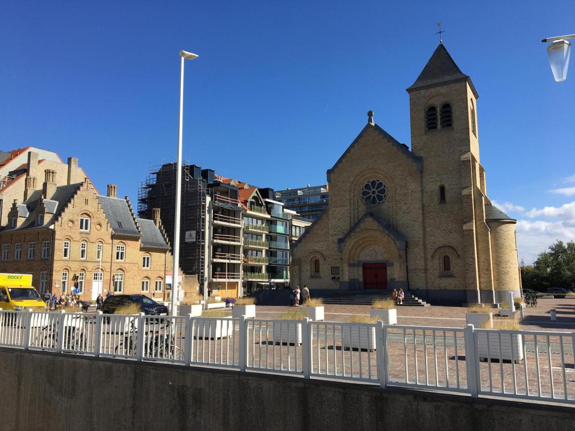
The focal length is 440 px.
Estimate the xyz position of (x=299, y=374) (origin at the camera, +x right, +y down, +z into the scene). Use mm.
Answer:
(216, 2783, 7688)

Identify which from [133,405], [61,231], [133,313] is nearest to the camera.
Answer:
[133,405]

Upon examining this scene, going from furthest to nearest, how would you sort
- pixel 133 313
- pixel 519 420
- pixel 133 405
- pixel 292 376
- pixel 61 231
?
pixel 61 231 → pixel 133 313 → pixel 133 405 → pixel 292 376 → pixel 519 420

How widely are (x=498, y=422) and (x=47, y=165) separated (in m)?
55.2

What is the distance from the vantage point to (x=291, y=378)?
761 centimetres

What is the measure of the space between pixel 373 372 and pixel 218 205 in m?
49.4

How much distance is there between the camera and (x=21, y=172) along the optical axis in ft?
170

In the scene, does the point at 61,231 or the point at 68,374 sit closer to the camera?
the point at 68,374

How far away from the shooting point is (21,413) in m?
11.3

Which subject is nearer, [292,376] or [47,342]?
[292,376]

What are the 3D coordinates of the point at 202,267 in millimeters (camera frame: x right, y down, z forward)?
(-10329, 6284, 53281)

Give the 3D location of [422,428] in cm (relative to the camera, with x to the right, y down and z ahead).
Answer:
(197, 310, 640)

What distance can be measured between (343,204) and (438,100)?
11.9 metres

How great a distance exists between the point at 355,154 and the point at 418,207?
7.62 m

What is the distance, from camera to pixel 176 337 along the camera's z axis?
30.4 ft

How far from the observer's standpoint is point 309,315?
20.1 meters

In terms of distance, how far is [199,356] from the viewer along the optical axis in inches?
353

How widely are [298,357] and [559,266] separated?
224 feet

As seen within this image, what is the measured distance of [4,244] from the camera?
1722 inches

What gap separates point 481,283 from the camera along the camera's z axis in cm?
3366

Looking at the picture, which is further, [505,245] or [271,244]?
[271,244]

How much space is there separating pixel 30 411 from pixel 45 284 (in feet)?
105

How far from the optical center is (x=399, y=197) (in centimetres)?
3706
